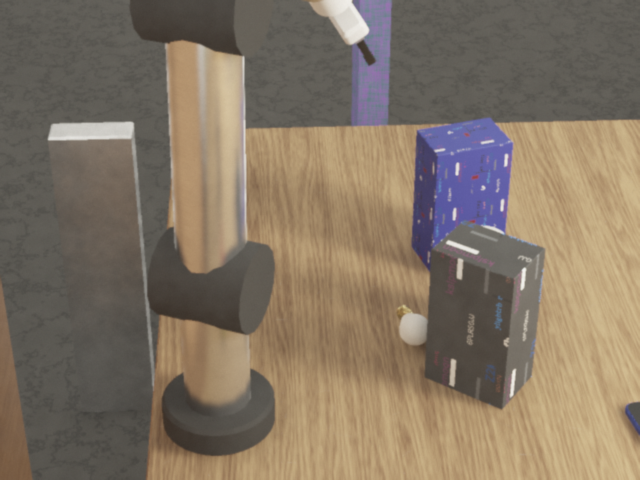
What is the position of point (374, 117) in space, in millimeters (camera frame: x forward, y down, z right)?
(2754, -247, 110)

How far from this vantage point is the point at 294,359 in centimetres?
154.9

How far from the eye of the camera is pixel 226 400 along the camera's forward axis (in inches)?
55.30

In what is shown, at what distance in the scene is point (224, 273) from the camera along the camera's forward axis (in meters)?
1.31

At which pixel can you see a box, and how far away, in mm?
(459, 181), 1627 mm

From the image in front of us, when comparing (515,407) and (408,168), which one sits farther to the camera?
(408,168)

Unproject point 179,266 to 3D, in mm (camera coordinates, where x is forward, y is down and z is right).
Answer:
(1324, 26, -136)

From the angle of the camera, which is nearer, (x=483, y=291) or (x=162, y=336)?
(x=483, y=291)

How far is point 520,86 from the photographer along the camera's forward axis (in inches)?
160.88

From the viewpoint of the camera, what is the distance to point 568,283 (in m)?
1.67

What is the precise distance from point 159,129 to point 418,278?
2284 mm

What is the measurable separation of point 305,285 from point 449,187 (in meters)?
0.21

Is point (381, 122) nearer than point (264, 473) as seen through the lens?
No

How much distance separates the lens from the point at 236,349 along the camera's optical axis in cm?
137.7

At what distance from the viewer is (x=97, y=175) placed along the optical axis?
8.298 ft

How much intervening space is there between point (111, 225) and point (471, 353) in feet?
4.16

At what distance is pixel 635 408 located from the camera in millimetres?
1466

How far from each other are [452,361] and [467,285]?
0.11 m
